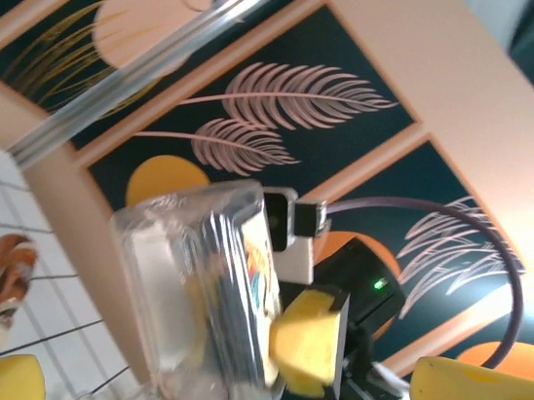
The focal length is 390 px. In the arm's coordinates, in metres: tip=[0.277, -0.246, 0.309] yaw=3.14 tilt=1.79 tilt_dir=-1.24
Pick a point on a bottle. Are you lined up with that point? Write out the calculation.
Bottle: pixel (194, 246)
Going straight down, the gripper lands: below the image
Error right in the image ≈ -0.028 m
Error up in the image ≈ 0.060 m
Image right, in the arm's axes = (cos(yaw), sin(yaw)) = (cos(3.14), sin(3.14)) = (-1.000, 0.002)
Image up, in the arm's axes = (-sin(yaw), cos(yaw)) = (-0.002, -1.000)
Move = error right · image right + error up · image up = -0.028 · (-1.000, 0.002) + 0.060 · (-0.002, -1.000) = (0.028, -0.060) m
Goal = tip + move = (0.277, -0.246) + (0.028, -0.060) = (0.305, -0.306) m
Length of the move = √(0.028² + (-0.060)²) = 0.066 m
Lined up (within 0.02 m)? 0.066 ≥ 0.02, so no
